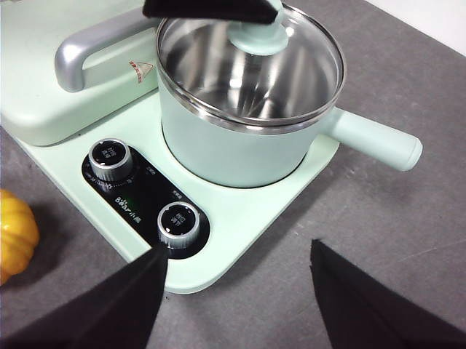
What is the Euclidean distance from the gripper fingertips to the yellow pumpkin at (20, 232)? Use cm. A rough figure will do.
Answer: 23
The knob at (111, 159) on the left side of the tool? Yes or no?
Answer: yes
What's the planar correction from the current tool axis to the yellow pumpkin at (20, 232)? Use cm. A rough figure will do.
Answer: left 18 / down 7
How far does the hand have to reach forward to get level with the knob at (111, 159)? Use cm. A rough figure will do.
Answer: 16
